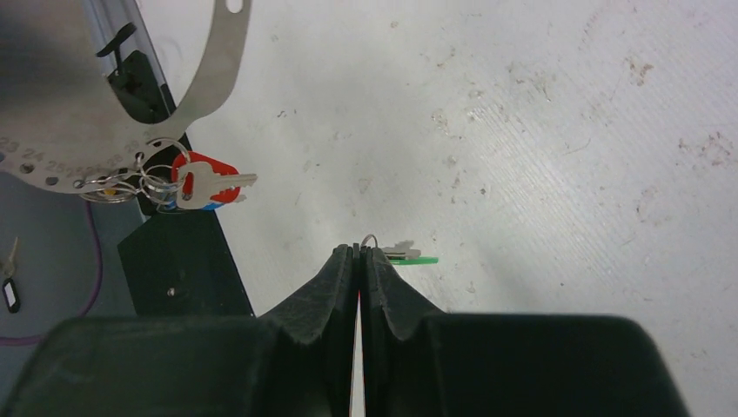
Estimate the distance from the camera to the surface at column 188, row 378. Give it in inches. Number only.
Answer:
1.2
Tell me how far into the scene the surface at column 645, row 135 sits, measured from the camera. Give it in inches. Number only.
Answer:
9.6
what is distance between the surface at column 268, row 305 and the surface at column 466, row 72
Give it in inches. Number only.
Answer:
10.1
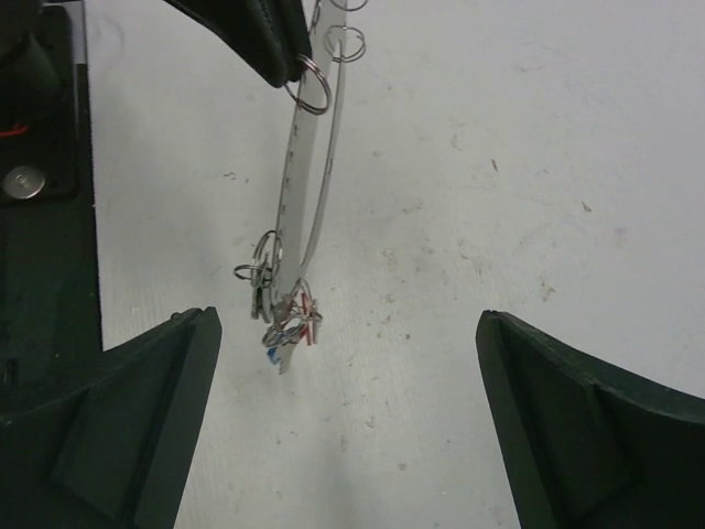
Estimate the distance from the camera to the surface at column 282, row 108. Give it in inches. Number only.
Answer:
17.2
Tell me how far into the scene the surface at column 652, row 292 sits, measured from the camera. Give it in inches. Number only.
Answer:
16.2
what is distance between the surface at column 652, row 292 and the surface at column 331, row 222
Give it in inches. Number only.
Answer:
11.2
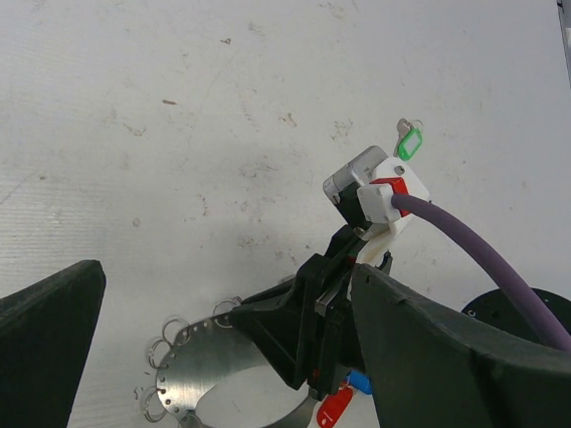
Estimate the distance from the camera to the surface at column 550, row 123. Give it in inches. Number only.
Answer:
28.7
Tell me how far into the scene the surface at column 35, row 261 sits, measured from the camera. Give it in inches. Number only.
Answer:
11.5
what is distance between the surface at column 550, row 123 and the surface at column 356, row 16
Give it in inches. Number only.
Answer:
15.9
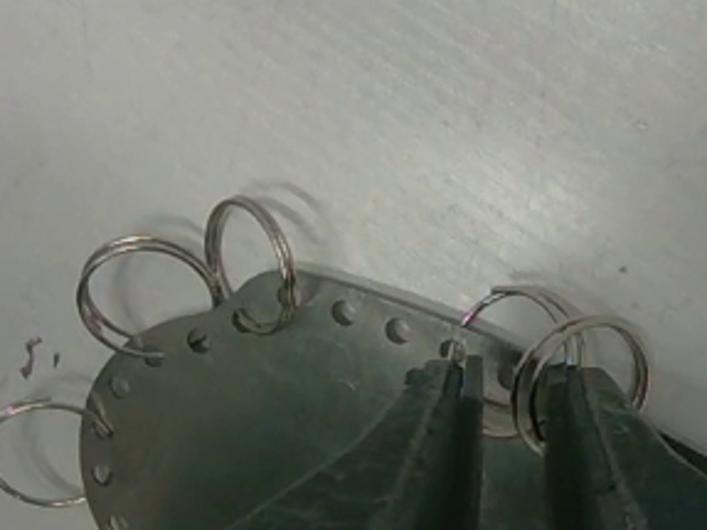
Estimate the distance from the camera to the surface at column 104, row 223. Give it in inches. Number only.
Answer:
7.6
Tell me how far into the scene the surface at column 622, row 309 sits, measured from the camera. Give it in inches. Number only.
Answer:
6.3
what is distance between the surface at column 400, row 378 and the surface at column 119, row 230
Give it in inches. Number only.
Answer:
2.2
